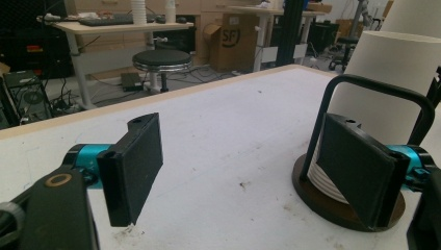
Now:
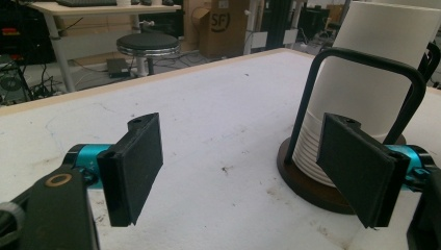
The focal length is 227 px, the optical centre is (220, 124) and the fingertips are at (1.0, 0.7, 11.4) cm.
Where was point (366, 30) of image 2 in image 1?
[376, 59]
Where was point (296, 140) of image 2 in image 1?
[311, 157]
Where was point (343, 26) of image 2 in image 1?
[354, 55]
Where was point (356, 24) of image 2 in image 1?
[366, 54]
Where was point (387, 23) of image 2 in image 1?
[395, 54]
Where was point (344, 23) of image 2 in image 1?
[355, 52]
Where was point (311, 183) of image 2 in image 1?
[326, 200]
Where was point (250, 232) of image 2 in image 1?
[268, 247]
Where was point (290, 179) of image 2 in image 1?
[306, 196]
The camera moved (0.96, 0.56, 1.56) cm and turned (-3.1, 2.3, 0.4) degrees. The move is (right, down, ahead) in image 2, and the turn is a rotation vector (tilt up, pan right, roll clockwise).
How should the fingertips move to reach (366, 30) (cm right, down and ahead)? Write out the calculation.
In image 1: (376, 59)
Lens distortion: small
Corrected for the turn = (376, 59) rotated by (3.1, -2.3, -0.4) degrees = (365, 46)
Disparity in y = 46 − 30 = 16 px
Pixels from centre = 46 − 124 = -78 px
Depth = (focal length × move down − pixels from centre × move ahead) ÷ disparity = (227 × 0.56 − (-78) × 1.56) ÷ 16 = (127.12 − (-121.68)) ÷ 16 = 248.8 ÷ 16 = 15.6 cm
Right of the camera ≈ 10.2 cm
Down from the camera ≈ -6.6 cm
Offset = (right, down, depth) − fingertips = (10.2, -6.6, 15.6) − (1.0, 0.7, 11.4) = (9.2, -7.3, 4.2) cm
Between the fingers? no
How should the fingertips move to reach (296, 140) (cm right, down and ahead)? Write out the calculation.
In image 1: (311, 157)
Lens distortion: small
Corrected for the turn = (311, 157) rotated by (3.1, -2.3, -0.4) degrees = (300, 144)
Disparity in x = 300 − 296 = 4 px, too small to triangulate
Estimated depth ≈ 21.1 cm
Right of the camera = (x − centre x) × depth ÷ focal length = (296 − 220) × 21.1 ÷ 227 = 7.1 cm
Down from the camera = (y − centre y) × depth ÷ focal length = (140 − 124) × 21.1 ÷ 227 = 1.5 cm
Offset = (right, down, depth) − fingertips = (7.1, 1.5, 21.1) − (1.0, 0.7, 11.4) = (6.1, 0.8, 9.7) cm
Between the fingers? no
